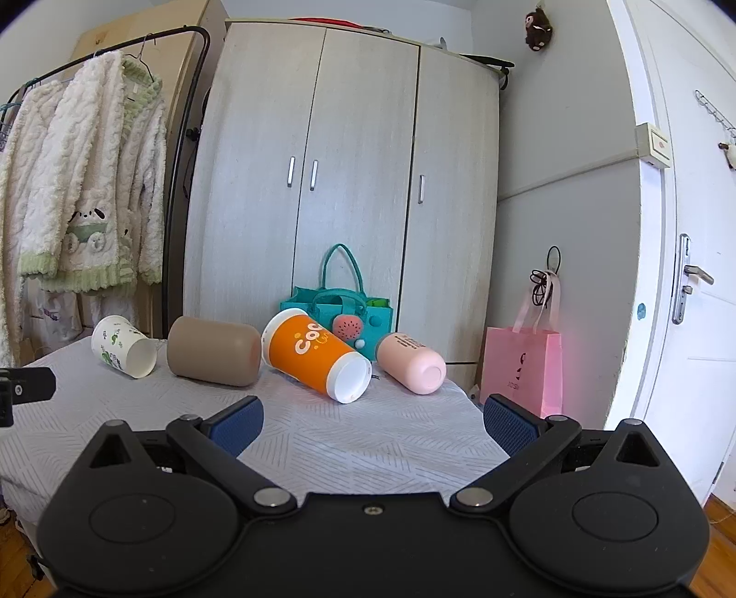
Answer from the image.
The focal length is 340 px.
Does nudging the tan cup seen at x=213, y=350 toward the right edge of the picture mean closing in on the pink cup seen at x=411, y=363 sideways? yes
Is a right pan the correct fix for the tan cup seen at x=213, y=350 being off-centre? no
